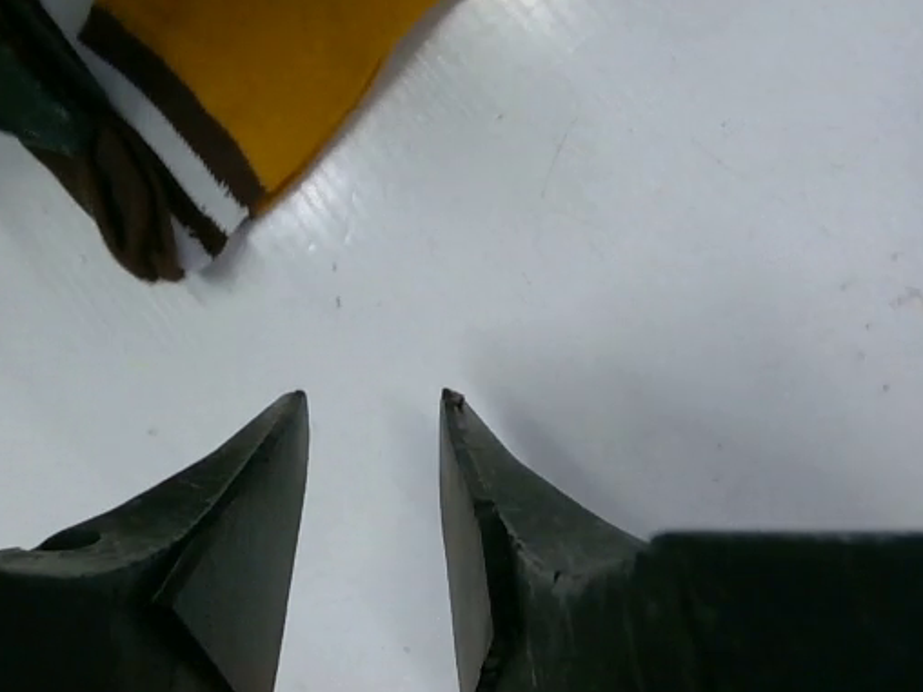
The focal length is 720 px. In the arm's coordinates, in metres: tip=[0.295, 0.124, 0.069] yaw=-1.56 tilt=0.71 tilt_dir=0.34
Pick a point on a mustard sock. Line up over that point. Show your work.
Mustard sock: pixel (255, 9)
Spot straight below the gripper: (435, 347)
Error right in the picture ≈ -0.050 m
Error up in the picture ≈ 0.092 m
Picture right, in the arm's axes = (cos(yaw), sin(yaw)) = (cos(-1.56), sin(-1.56)) = (0.011, -1.000)
Picture up, in the arm's axes = (-sin(yaw), cos(yaw)) = (1.000, 0.011)
Move = error right × picture right + error up × picture up = -0.050 × (0.011, -1.000) + 0.092 × (1.000, 0.011) = (0.091, 0.051) m
Target = tip + move = (0.295, 0.124) + (0.091, 0.051) = (0.386, 0.175) m
Distance to move = √(0.091² + 0.051²) = 0.104 m
Lined up before the move (within 0.02 m)? 0.104 ≥ 0.02, so no
